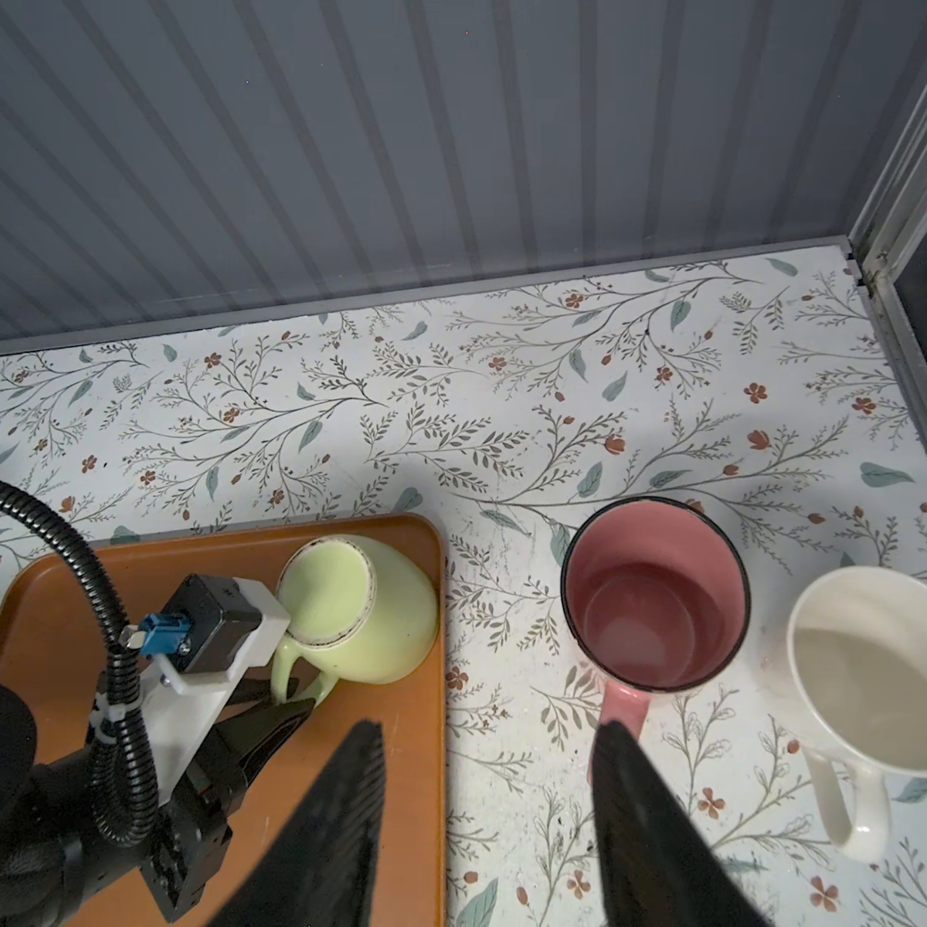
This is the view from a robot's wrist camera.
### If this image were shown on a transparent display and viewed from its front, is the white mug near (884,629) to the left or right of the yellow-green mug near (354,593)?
right

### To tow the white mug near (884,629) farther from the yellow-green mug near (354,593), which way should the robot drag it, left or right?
right

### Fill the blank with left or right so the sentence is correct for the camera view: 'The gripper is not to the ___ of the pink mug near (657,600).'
right

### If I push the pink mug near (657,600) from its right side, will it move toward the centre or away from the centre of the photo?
toward the centre

